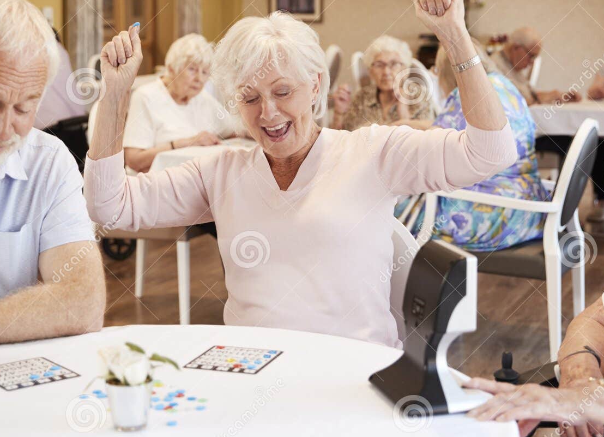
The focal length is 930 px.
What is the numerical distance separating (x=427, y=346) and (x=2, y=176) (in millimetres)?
936

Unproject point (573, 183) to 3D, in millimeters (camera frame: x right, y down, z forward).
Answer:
(962, -123, 3261)

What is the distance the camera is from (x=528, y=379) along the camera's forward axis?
70.0 inches

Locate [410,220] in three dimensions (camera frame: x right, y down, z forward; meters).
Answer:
(0.43, 0.01, 3.70)

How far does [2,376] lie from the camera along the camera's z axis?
1474mm

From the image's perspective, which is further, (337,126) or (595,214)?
(595,214)

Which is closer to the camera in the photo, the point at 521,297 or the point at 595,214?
the point at 521,297

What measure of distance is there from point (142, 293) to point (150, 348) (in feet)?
9.39

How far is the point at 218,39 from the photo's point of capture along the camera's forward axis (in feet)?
41.9

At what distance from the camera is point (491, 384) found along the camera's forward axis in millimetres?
1375

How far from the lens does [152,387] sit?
1315 mm

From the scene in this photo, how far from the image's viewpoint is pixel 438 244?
1325mm

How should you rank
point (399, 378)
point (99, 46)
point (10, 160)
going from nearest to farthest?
1. point (399, 378)
2. point (10, 160)
3. point (99, 46)

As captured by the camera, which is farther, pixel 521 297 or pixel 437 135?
pixel 521 297

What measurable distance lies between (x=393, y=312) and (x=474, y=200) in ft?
4.49

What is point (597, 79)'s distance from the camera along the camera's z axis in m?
6.43

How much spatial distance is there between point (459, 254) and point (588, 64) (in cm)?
1042

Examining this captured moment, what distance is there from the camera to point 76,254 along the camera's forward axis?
6.00 feet

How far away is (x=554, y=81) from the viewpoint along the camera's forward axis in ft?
36.8

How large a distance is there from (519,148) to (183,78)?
68.4 inches

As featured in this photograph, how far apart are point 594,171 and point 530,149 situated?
330 centimetres

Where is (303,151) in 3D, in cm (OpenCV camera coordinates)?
(0, -14, 202)

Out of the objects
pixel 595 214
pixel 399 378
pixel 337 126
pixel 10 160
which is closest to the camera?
pixel 399 378
